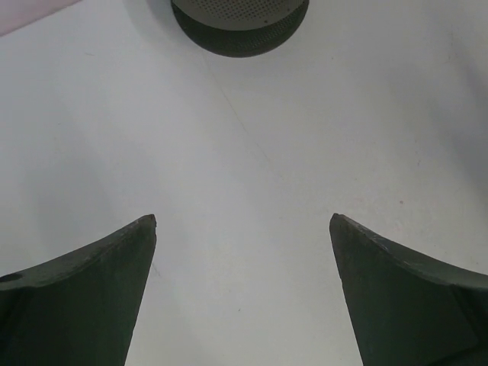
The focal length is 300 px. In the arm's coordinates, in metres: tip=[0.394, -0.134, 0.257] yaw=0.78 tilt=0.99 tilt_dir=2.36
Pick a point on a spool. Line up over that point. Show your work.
Spool: pixel (239, 27)
Spot straight below the gripper: (248, 214)
Gap right in the picture ≈ -0.009 m
Gap up in the picture ≈ 0.223 m
Picture right, in the arm's axes = (cos(yaw), sin(yaw)) = (cos(0.78), sin(0.78)) = (0.711, 0.703)
Picture up, in the arm's axes = (-sin(yaw), cos(yaw)) = (-0.703, 0.711)
Move = gap right * picture right + gap up * picture up = -0.009 * (0.711, 0.703) + 0.223 * (-0.703, 0.711) = (-0.163, 0.152) m
Goal = tip + move = (0.394, -0.134) + (-0.163, 0.152) = (0.231, 0.018) m
Distance to move = sqrt((-0.163)^2 + 0.152^2) = 0.223 m
Lined up before moving (within 0.02 m)? 0.223 >= 0.02, so no
